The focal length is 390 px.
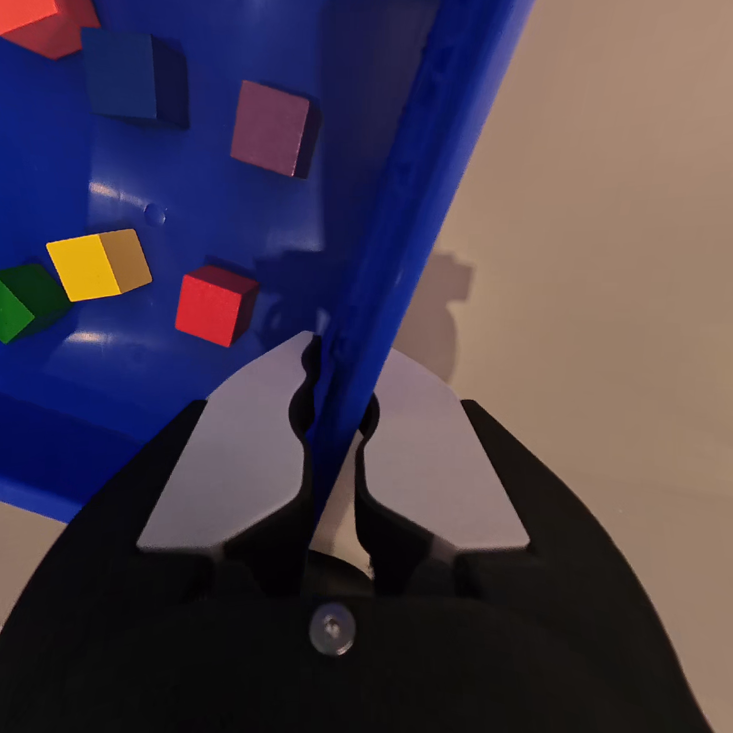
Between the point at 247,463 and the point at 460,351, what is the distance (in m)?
0.13

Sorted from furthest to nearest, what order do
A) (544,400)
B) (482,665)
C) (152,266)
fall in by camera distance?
1. (544,400)
2. (152,266)
3. (482,665)

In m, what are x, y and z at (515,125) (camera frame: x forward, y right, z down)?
(0.153, 0.056, -0.093)

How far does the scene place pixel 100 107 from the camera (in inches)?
5.20

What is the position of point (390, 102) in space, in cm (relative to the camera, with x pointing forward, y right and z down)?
(14.7, 0.8, -10.1)

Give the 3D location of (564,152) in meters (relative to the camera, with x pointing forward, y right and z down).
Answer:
(0.156, 0.076, -0.084)

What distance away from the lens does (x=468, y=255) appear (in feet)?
0.57

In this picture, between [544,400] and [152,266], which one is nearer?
[152,266]

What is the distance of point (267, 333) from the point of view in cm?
18.7

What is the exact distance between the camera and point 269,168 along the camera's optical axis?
14.1 centimetres

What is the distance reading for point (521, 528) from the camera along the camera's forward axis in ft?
0.23

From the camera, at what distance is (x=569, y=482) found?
218 mm

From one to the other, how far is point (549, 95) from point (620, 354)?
114mm

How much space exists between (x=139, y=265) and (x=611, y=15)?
0.21 metres

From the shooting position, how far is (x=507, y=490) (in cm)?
7.6

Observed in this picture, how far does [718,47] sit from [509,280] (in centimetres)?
10.0

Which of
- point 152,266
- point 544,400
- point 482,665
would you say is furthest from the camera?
point 544,400

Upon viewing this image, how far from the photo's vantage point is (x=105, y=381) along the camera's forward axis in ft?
0.66

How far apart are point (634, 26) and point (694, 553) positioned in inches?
10.06

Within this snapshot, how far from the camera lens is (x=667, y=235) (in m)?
0.17

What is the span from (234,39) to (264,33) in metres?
0.01

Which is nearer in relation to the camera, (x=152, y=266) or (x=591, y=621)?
(x=591, y=621)
